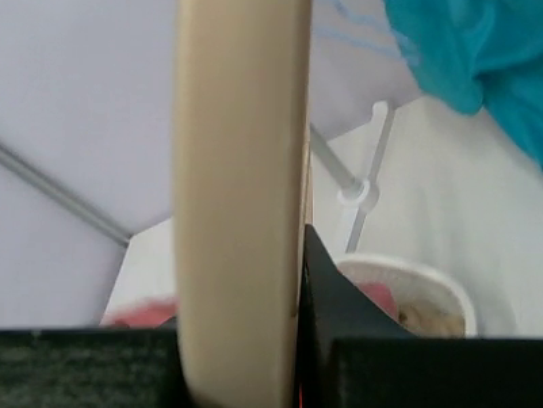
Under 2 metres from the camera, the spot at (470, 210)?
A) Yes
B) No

A) Yes

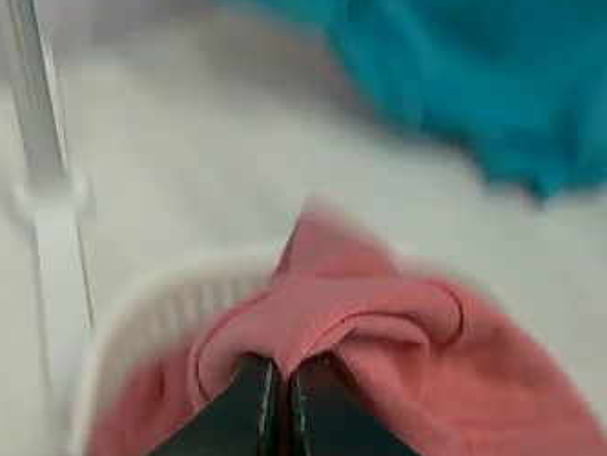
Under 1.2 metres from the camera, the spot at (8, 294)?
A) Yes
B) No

A) Yes

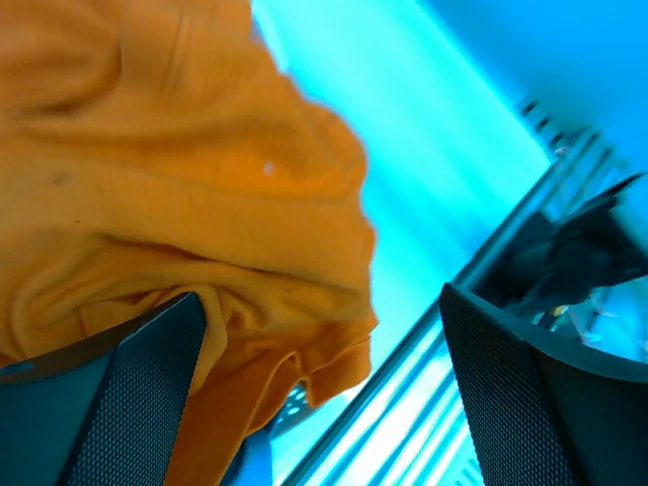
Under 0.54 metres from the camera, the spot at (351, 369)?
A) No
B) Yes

B) Yes

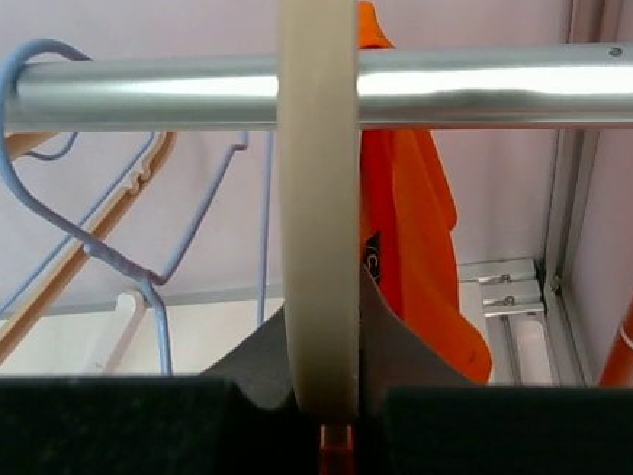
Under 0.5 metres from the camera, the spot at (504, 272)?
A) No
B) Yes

A) No

